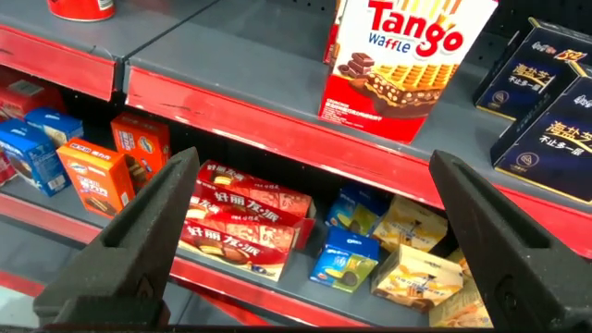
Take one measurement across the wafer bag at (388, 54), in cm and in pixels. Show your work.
Physical size ≈ 10.3 cm
Endpoints: (335, 40), (454, 72)
Apparent size = √((454 - 335)² + (72 - 40)²) = 123 px
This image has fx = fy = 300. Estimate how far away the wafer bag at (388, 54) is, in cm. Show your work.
Depth = focal length × physical size / apparent size = 300 × 10.3 / 123 = 25.1 cm
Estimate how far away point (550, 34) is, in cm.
32.2
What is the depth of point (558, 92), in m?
0.255
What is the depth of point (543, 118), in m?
0.266
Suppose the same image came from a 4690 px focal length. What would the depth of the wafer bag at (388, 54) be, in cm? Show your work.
Depth = focal length × physical size / apparent size = 4690 × 10.3 / 123 = 392.7 cm
